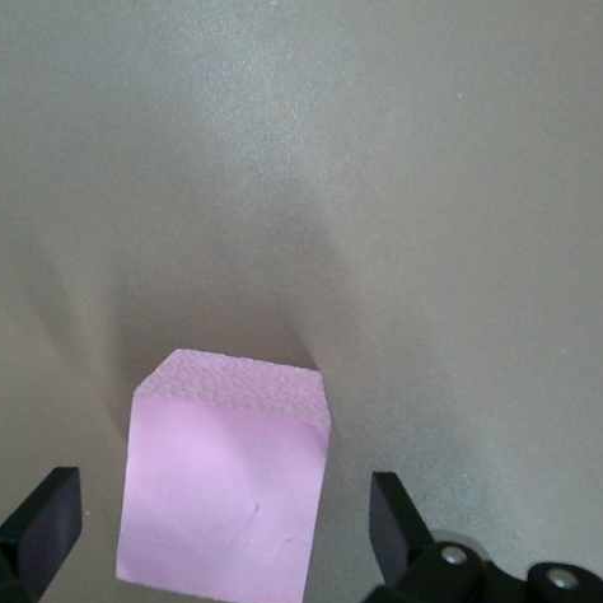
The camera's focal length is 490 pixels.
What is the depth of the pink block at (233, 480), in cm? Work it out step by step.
True size ≈ 5.9 cm
Edge pixels: (128, 463), (320, 494)
Apparent size = sqrt((320 - 128)^2 + (494 - 463)^2) = 194 px
Distance from the camera = focal length * true size / apparent size = 490 * 5.9 / 194 = 14.9 cm
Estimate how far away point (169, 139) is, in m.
0.19
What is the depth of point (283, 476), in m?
0.15
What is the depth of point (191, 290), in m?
0.20
